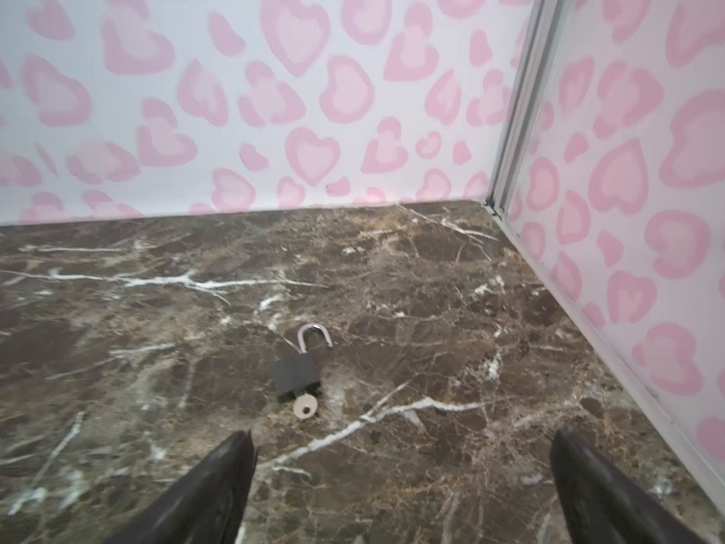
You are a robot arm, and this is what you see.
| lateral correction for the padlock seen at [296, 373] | Left |
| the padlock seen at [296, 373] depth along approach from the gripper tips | 11.7 cm |
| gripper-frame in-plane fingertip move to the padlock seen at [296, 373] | 7.9 cm left and 8.3 cm down |
